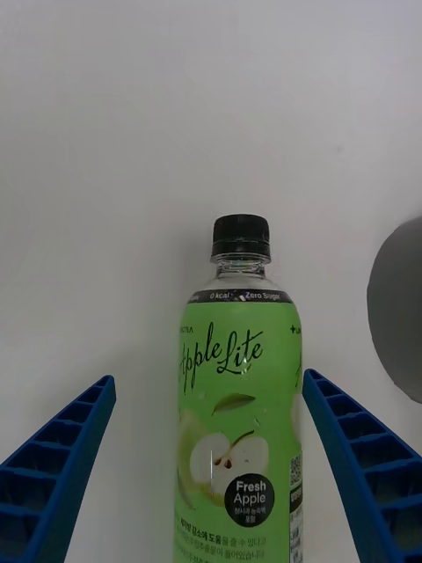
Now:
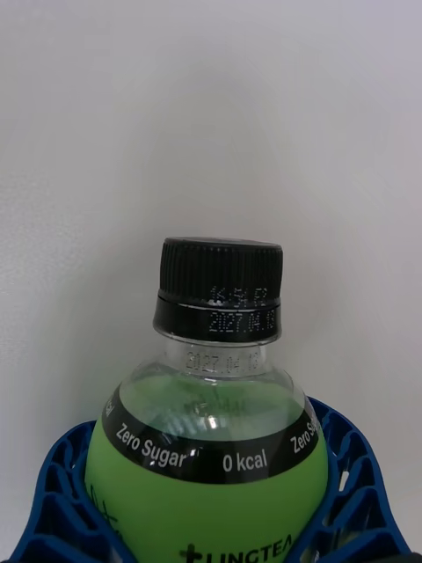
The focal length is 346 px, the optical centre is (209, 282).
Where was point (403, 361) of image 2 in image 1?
[319, 328]
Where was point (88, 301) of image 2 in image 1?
[127, 278]
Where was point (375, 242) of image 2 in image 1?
[289, 252]
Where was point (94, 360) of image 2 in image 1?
[129, 313]
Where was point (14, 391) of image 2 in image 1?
[83, 330]
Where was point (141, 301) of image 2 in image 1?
[156, 280]
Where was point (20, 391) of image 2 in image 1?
[86, 330]
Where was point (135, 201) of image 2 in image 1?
[153, 226]
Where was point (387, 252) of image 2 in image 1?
[296, 258]
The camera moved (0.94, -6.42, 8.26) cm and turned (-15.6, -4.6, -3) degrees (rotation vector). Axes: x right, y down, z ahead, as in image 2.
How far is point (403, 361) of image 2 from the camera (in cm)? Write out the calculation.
Same point in image 1: (319, 328)
Lens distortion: small
Corrected for the turn = (319, 328) rotated by (15.6, 4.6, 3) degrees = (350, 240)
Shift in y = 240 − 361 = -121 px
Pixels from centre = 240 − 282 = -42 px
Depth = (focal length × move down − pixels from centre × move ahead) ÷ shift = (346 × (-6.42) − (-42) × 8.26) ÷ (-121) = (-2221.32 − (-346.92)) ÷ (-121) = -1874.4 ÷ (-121) = 15.5 cm
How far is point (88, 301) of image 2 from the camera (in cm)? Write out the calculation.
Same point in image 1: (127, 278)
Lens distortion: small
Corrected for the turn = (127, 278) rotated by (15.6, 4.6, 3) degrees = (156, 178)
Shift in y = 178 − 301 = -123 px
Pixels from centre = 178 − 282 = -104 px
Depth = (focal length × move down − pixels from centre × move ahead) ÷ shift = (346 × (-6.42) − (-104) × 8.26) ÷ (-123) = (-2221.32 − (-859.04)) ÷ (-123) = -1362.28 ÷ (-123) = 11.1 cm
